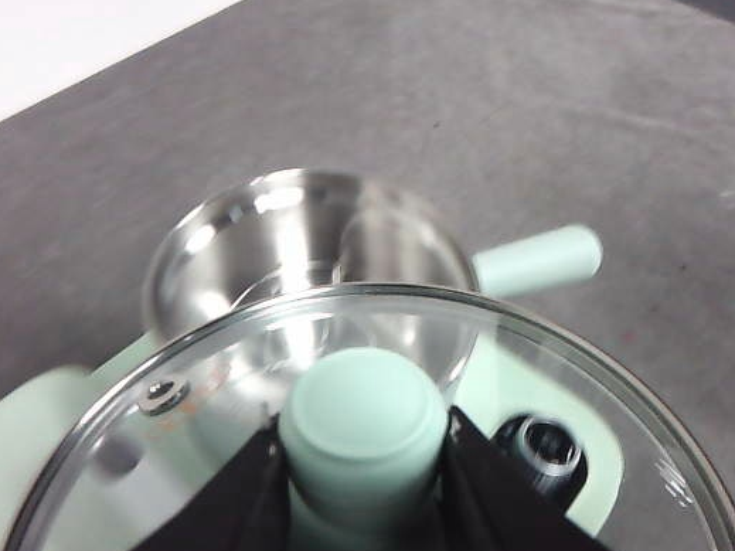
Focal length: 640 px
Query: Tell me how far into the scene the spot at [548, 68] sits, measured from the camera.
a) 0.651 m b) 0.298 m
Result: a) 0.651 m
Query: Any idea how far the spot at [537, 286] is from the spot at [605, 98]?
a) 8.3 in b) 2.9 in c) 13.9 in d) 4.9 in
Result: c) 13.9 in
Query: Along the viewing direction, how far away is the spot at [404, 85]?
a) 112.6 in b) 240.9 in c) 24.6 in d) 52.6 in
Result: c) 24.6 in
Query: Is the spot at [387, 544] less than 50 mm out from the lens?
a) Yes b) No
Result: b) No
